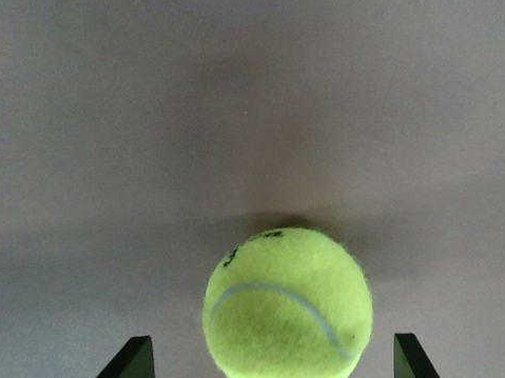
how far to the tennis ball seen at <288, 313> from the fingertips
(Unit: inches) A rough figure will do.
1
